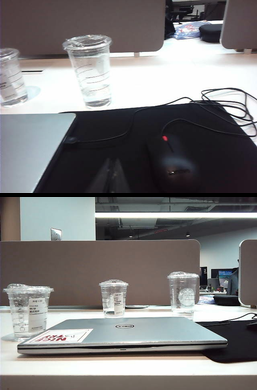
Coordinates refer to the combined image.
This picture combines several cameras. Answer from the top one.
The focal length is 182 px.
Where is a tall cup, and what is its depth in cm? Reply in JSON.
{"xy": [90, 72], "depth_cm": 36.2}
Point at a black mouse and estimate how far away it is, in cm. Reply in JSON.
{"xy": [172, 164], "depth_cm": 23.1}
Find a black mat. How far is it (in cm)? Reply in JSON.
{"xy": [208, 161], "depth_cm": 26.9}
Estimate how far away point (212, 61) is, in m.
0.63
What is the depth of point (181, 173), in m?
0.22
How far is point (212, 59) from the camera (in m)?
0.64
